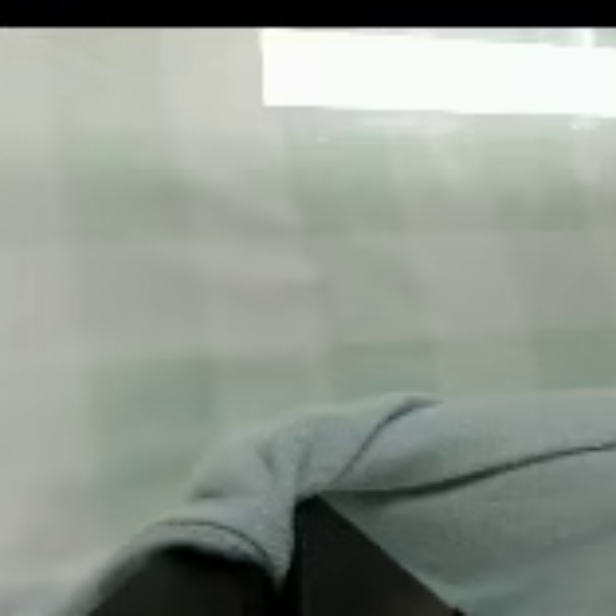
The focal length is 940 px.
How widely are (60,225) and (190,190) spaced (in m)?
0.044

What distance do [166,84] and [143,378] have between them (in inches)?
4.09

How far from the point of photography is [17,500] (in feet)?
0.841

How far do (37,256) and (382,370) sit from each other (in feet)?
0.376

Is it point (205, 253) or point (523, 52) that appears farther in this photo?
point (523, 52)

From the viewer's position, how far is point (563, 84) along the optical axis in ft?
1.258

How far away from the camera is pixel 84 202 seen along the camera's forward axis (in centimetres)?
29.5

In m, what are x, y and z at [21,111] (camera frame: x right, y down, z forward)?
(-0.090, -0.062, 0.299)

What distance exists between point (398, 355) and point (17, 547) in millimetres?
135

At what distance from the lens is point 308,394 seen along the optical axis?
11.71 inches

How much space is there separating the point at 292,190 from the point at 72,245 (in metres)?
0.077

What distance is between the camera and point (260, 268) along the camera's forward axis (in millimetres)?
308

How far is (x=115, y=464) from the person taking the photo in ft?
0.883

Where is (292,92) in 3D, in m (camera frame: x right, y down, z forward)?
(-0.006, -0.076, 0.336)

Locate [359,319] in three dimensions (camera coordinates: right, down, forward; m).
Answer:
(0.017, 0.004, 0.313)

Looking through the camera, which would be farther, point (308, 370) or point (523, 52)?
point (523, 52)

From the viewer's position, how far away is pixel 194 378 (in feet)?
0.939

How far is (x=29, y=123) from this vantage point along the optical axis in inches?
11.74

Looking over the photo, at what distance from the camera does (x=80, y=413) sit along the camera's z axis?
0.885 feet

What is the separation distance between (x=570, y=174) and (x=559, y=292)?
0.169ft
